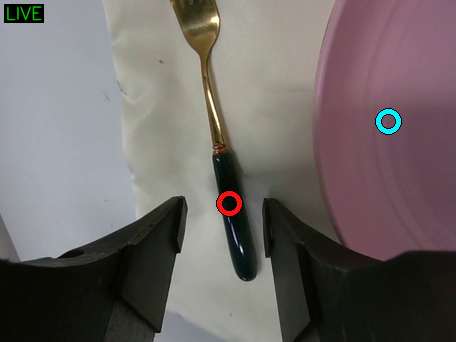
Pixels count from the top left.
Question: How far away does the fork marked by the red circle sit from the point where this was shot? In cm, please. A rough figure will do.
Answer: 16 centimeters

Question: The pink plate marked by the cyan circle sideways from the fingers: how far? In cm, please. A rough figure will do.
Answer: Right: 6 centimeters

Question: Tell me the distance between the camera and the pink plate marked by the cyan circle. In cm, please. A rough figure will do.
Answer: 11 centimeters

